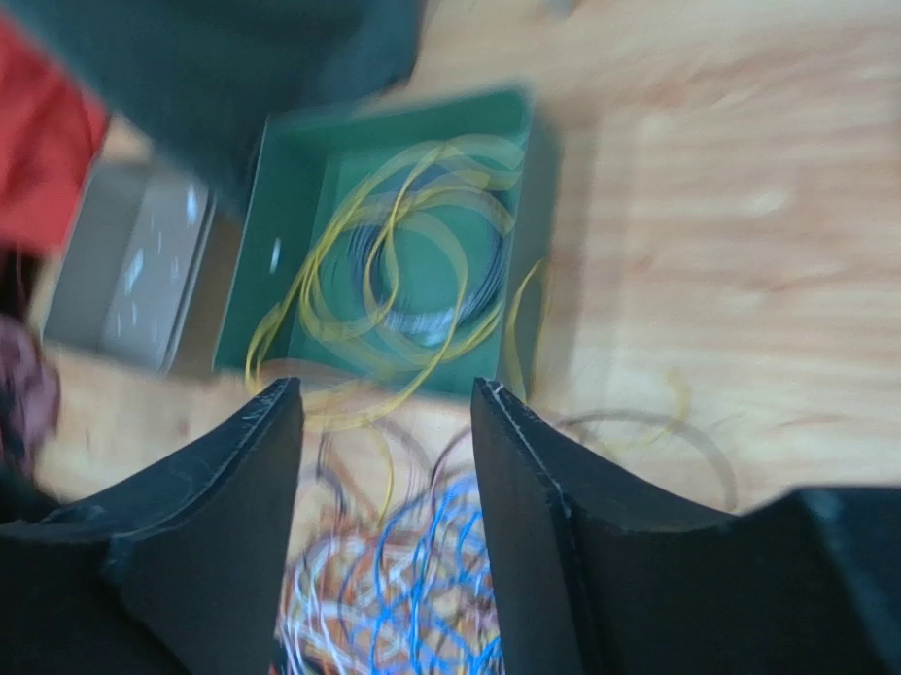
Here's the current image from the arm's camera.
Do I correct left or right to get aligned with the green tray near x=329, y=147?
left
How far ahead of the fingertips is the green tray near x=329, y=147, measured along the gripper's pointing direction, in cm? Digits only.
31.6
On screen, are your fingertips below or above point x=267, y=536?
above
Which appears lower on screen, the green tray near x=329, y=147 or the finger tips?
the finger tips
